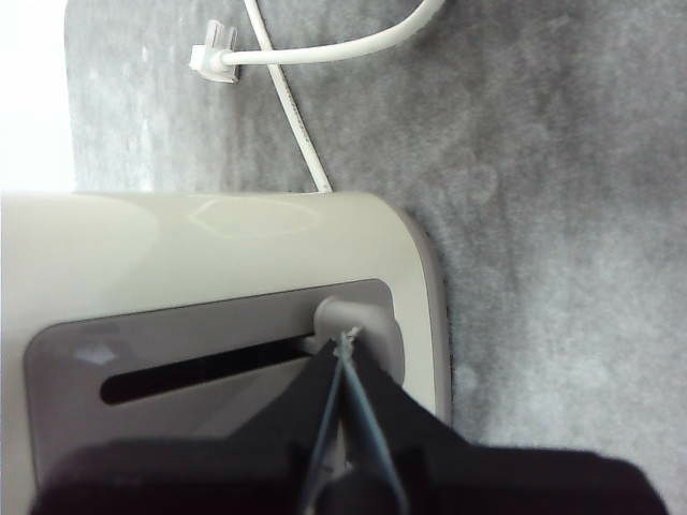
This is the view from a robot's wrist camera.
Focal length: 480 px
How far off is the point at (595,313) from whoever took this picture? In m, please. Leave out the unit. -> 0.163
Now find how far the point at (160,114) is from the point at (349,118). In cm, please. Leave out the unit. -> 31.4
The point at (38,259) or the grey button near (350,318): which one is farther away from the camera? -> grey button near (350,318)
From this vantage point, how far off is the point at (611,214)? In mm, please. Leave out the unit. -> 156
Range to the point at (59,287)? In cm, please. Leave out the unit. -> 11.5
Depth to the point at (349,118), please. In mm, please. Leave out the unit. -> 255
